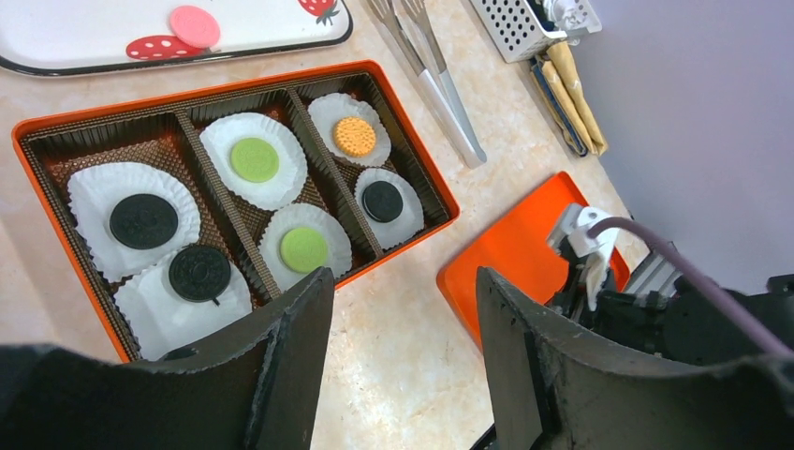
Q: From the camera's perspective, should a hand pushing the pink cookie at (194, 25) sideways toward the gripper start on its right or left side?
[a] right
[b] left
A: b
Q: Splitting the photo down the middle, which half would be wrong to throw away if the pink cookie at (194, 25) is needed, left or right?
[a] left
[b] right
A: a
Q: When the strawberry-printed tray at (65, 37) is dragged toward the photo's centre, which side of it trails, right or left?
[a] left
[b] right
A: a
